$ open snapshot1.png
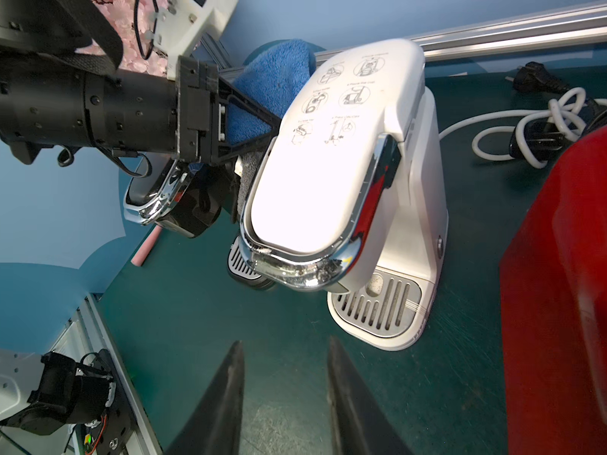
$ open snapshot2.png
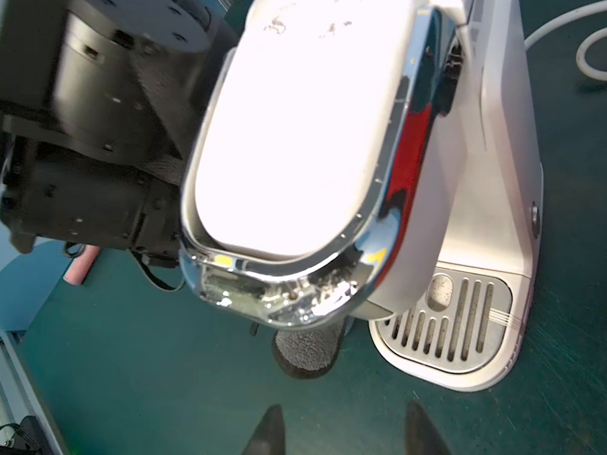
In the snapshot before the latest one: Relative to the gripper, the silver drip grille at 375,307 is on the right.
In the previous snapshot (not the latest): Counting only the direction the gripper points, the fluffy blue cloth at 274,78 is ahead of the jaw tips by 20.3 cm.
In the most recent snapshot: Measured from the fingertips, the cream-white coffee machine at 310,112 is 9.5 cm away.
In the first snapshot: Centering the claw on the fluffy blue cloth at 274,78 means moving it 0.6 cm to the left and 9.1 cm up.
